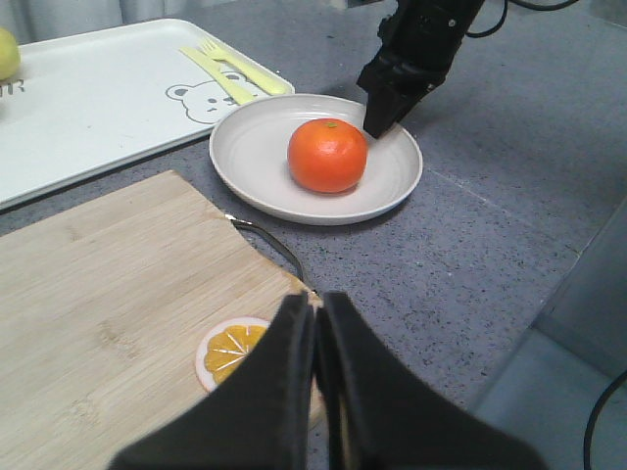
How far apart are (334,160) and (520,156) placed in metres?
0.234

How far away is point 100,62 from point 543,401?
4.093 feet

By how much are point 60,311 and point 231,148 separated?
0.720ft

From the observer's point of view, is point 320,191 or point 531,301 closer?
point 531,301

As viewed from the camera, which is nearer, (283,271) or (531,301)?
(283,271)

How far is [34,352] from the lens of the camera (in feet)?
0.914

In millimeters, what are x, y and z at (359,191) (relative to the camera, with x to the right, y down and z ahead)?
(42, -20, 445)

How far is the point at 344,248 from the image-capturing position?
15.32 inches

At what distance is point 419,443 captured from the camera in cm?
6.1

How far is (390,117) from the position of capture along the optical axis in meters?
0.469

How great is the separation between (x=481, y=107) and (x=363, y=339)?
1.834ft

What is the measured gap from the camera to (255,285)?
12.97 inches

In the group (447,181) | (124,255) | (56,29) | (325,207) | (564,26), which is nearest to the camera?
(124,255)

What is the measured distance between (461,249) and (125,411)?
0.275 metres

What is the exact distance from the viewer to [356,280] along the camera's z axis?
14.31 inches

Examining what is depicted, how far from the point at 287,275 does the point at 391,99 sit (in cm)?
21.3

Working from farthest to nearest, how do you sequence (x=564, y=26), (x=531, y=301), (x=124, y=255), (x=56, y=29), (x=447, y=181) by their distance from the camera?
(x=564, y=26), (x=56, y=29), (x=447, y=181), (x=531, y=301), (x=124, y=255)

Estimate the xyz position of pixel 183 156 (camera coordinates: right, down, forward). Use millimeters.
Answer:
(-125, -55, 462)

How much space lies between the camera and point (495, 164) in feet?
1.647

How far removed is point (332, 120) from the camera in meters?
0.430

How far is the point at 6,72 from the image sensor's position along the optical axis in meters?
0.505

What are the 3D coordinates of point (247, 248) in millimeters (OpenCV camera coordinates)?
(-50, 26, 356)

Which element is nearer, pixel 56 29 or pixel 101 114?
pixel 101 114
